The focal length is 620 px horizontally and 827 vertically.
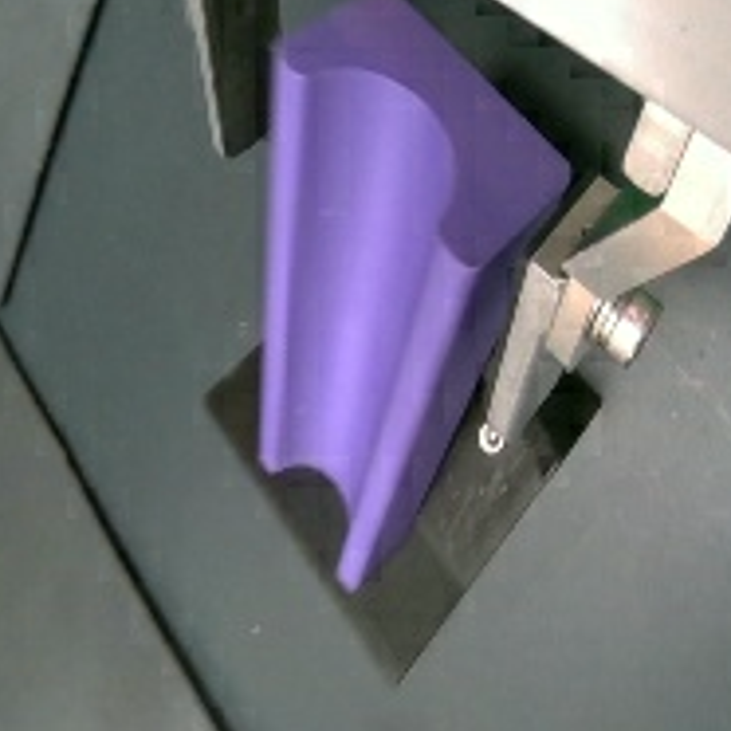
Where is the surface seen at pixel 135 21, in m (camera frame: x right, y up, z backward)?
(-0.121, 0.136, -0.314)

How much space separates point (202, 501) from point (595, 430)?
0.647 ft

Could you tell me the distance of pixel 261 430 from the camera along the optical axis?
23.6cm

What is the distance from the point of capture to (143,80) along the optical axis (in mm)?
315

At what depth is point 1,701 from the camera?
12.39 inches

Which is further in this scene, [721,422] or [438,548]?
[438,548]

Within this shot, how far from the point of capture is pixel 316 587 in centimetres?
29.0

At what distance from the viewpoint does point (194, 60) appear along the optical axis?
298 mm

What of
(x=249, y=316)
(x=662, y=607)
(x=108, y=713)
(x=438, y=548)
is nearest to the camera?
(x=662, y=607)

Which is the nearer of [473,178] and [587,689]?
[473,178]

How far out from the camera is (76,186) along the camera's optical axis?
13.65 inches

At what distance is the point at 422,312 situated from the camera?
0.425 ft

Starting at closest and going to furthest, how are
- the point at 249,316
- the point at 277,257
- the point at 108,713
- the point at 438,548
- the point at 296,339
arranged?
1. the point at 277,257
2. the point at 296,339
3. the point at 438,548
4. the point at 249,316
5. the point at 108,713

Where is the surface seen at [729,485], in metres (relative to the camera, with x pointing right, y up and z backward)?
(0.120, -0.030, -0.207)

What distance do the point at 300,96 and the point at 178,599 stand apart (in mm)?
263

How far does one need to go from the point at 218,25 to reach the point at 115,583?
0.901 feet

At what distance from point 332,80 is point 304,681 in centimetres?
23.3

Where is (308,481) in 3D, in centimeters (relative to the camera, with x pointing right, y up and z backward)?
(-2.4, -3.6, -25.5)

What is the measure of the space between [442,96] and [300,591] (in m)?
0.21

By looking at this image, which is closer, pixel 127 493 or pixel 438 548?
pixel 438 548

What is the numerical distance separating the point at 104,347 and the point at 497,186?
0.936 feet

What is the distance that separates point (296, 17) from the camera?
0.27m

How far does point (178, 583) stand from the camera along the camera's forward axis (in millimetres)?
334
